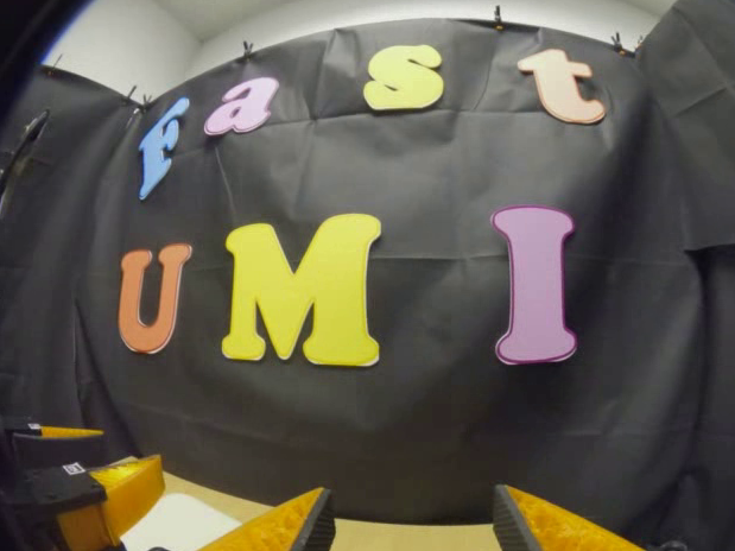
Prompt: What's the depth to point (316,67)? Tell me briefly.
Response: Measured from the camera, point (316,67) is 0.848 meters away.

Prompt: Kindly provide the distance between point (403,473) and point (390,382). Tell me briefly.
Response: The distance separating point (403,473) and point (390,382) is roughly 0.213 meters.

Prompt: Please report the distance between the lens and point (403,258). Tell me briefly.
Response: The depth of point (403,258) is 0.676 meters.

